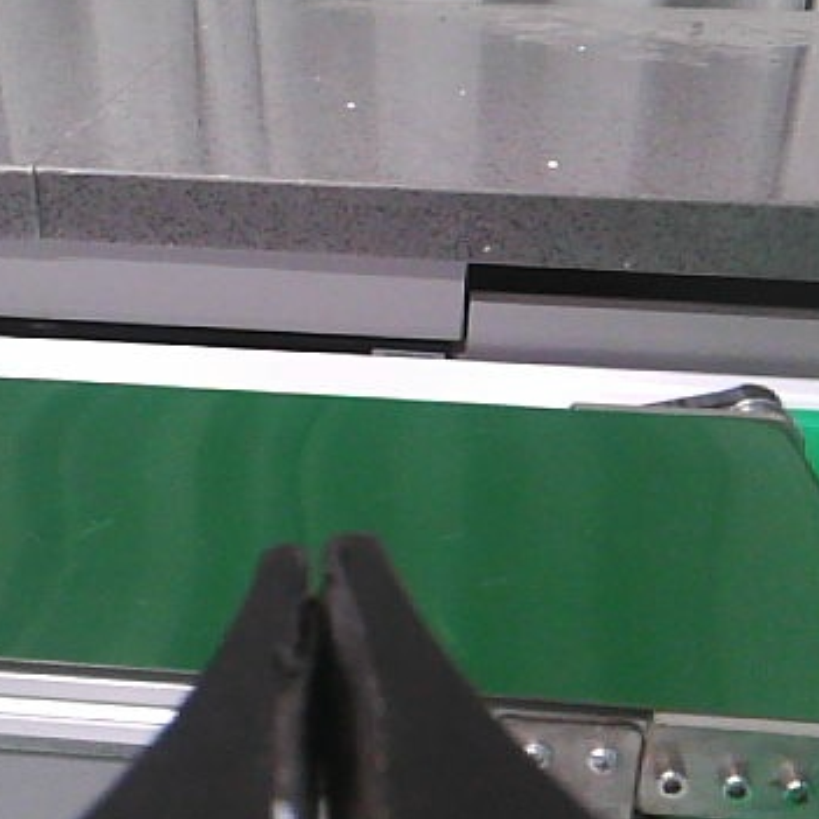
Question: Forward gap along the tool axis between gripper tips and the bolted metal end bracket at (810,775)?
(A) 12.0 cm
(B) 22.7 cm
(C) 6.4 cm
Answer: (A) 12.0 cm

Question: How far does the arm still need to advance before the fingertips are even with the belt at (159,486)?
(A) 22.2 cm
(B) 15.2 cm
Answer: (A) 22.2 cm

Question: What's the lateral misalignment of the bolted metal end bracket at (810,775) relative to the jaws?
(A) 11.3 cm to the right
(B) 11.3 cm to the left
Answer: (A) 11.3 cm to the right

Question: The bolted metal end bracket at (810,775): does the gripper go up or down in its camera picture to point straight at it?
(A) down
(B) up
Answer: (A) down

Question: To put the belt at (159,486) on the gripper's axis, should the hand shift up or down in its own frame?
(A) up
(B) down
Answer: (B) down

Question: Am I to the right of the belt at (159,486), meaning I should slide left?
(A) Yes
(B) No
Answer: (A) Yes

